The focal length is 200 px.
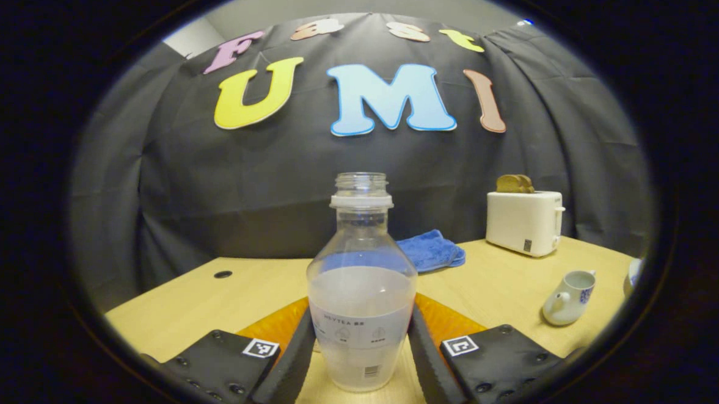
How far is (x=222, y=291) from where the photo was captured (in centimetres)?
32.2

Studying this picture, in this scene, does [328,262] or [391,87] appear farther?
[391,87]

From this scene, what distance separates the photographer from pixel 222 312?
0.775 ft

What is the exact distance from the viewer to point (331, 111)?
0.518 metres

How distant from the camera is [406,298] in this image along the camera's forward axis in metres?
0.087

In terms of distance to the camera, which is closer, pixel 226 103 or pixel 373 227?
pixel 373 227

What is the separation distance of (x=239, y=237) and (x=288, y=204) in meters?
0.218

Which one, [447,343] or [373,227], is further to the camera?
[373,227]

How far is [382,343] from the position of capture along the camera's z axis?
0.079m

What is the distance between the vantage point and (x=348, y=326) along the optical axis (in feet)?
0.251

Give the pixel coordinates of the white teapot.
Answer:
(567,298)

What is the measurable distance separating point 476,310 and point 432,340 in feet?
0.756

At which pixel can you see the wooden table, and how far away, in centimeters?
(209, 304), 25.6 centimeters

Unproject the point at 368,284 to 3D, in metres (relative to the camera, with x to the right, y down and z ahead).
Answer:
(0.004, 0.044, 0.083)

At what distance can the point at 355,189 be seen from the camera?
0.100 m

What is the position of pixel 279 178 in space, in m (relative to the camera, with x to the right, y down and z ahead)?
(-0.230, -0.078, 0.525)

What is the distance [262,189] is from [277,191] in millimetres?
50

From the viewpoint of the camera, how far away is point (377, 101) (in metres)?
0.517

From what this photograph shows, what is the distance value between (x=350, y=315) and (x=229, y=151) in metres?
0.660
